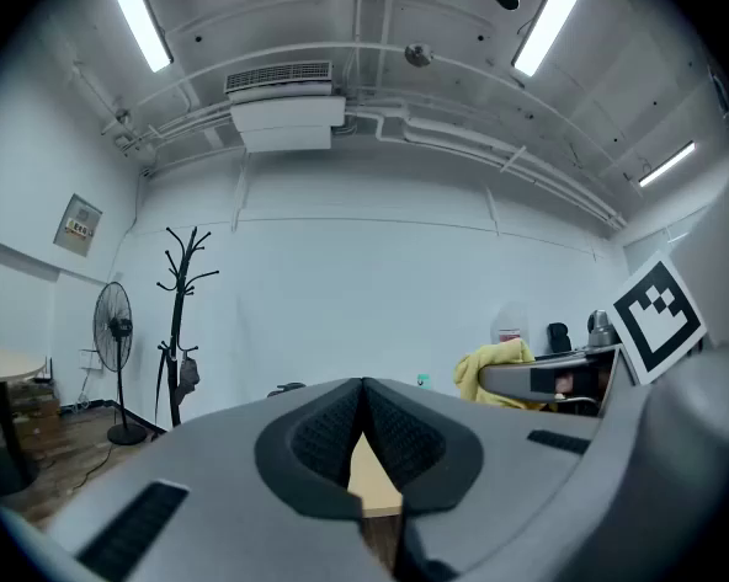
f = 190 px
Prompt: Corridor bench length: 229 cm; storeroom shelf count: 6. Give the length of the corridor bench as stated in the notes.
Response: 229 cm

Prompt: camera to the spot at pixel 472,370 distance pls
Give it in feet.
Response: about 0.5 feet

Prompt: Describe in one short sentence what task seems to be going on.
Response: A gripper is being held or moved around a room with its jaws empty, and no specific task is clear yet.

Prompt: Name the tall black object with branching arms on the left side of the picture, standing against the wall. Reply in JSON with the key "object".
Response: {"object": "coat rack"}

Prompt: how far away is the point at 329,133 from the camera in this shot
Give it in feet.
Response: about 4.9 feet

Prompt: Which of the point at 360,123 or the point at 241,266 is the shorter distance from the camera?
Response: the point at 241,266

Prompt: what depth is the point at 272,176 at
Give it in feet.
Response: about 5.6 feet

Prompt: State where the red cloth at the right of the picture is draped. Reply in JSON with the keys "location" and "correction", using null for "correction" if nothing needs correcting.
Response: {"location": "over the edge of a surface on the right, beyond the gripper", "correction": "the cloth is yellow, not red"}

